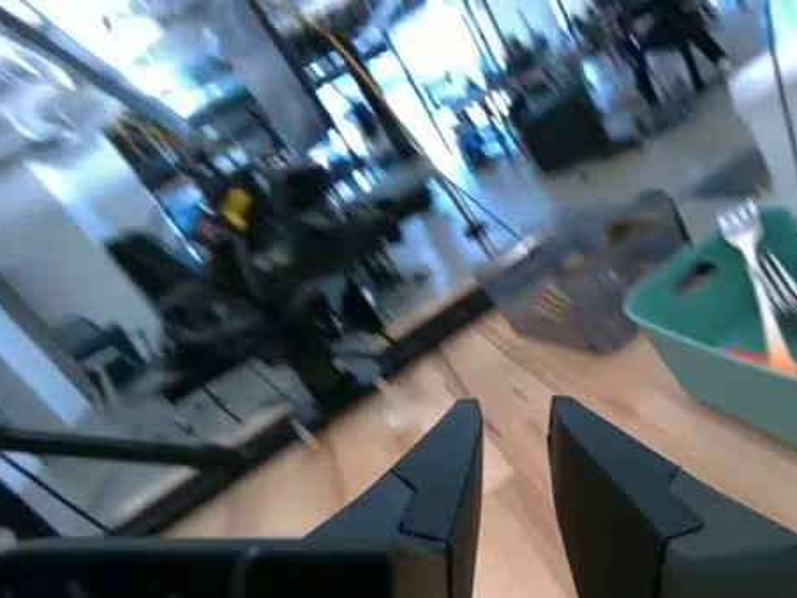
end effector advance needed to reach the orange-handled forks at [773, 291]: 28.9 centimetres.
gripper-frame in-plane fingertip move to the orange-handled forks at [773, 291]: Right 20.6 centimetres, then down 6.7 centimetres.
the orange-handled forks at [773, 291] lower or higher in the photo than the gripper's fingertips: Higher.
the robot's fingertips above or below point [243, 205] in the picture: Below.
